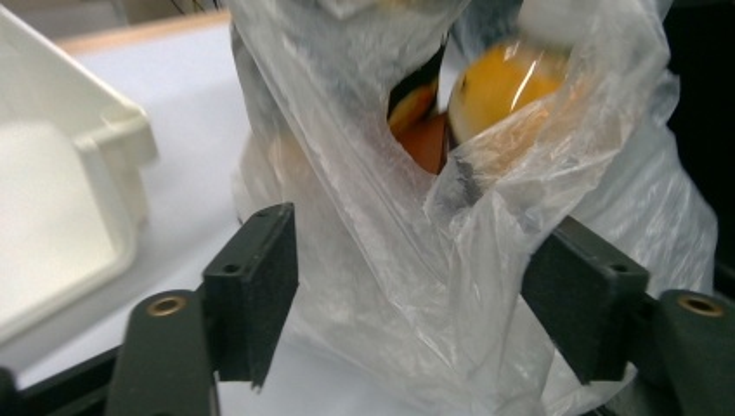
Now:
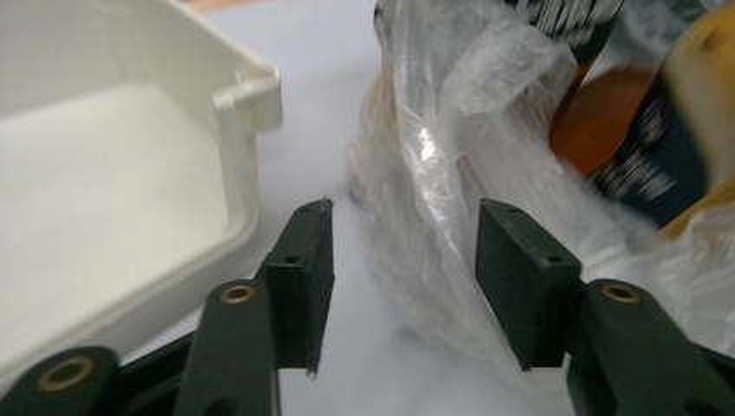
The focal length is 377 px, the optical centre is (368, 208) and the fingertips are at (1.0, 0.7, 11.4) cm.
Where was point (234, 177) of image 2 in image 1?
[106, 210]
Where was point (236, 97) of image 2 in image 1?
[100, 140]
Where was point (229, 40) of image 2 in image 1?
[102, 85]
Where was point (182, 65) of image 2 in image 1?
[69, 105]
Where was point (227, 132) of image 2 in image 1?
[94, 172]
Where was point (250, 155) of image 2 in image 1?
[130, 187]
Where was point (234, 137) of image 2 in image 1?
[103, 176]
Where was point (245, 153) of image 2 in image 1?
[117, 189]
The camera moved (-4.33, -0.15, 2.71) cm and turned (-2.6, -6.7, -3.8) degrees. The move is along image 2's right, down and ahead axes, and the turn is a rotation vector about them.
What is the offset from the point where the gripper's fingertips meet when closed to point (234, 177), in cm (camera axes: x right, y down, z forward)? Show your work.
Match in image 1: (106, 210)
Lens distortion: small
Corrected for the turn = (106, 210) rotated by (2.6, 6.7, 3.8) degrees = (167, 179)
Shift in x = 167 - 234 = -67 px
Pixels from centre = 167 - 368 = -201 px
Depth = (focal length × move right - pixels from centre × move ahead) / shift = (377 × (-4.33) - (-201) × 2.71) / (-67) = (-1632.41 - (-544.71)) / (-67) = -1087.7 / (-67) = 16.2 cm
Right of the camera = (x - centre x) × depth / focal length = (234 - 368) × 16.2 / 377 = -5.8 cm
Down from the camera = (y - centre y) × depth / focal length = (177 - 208) × 16.2 / 377 = -1.3 cm
Offset = (right, down, depth) - fingertips = (-5.8, -1.3, 16.2) - (1.0, 0.7, 11.4) = (-6.8, -2.0, 4.8) cm
Between the fingers? no
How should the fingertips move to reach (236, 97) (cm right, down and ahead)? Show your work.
Match in image 1: (100, 140)
Lens distortion: small
Corrected for the turn = (100, 140) rotated by (2.6, 6.7, 3.8) degrees = (164, 112)
Shift in x = 164 - 236 = -72 px
Pixels from centre = 164 - 368 = -204 px
Depth = (focal length × move right - pixels from centre × move ahead) / shift = (377 × (-4.33) - (-204) × 2.71) / (-72) = (-1632.41 - (-552.84)) / (-72) = -1079.57 / (-72) = 15.0 cm
Right of the camera = (x - centre x) × depth / focal length = (236 - 368) × 15.0 / 377 = -5.3 cm
Down from the camera = (y - centre y) × depth / focal length = (97 - 208) × 15.0 / 377 = -4.4 cm
Offset = (right, down, depth) - fingertips = (-5.3, -4.4, 15.0) - (1.0, 0.7, 11.4) = (-6.3, -5.1, 3.6) cm
Between the fingers? no
